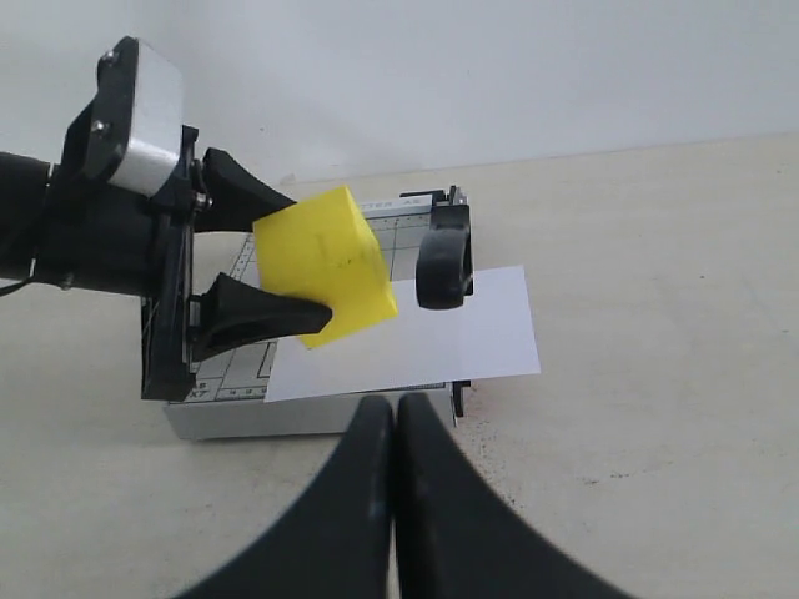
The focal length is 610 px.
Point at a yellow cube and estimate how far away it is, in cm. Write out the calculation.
Pixel: (317, 248)
Opposite edges: (296, 205), (348, 334)
Size in pixels = sqrt((348 - 296)^2 + (334 - 205)^2) = 139 px
Actual size: about 7.5 cm
Depth = focal length * actual size / size in pixels = 610 * 7.5 / 139 = 32.9 cm
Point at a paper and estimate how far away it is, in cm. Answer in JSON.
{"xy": [483, 340], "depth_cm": 38.0}
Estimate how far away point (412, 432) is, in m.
0.098
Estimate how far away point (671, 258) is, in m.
0.478
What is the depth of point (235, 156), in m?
0.674
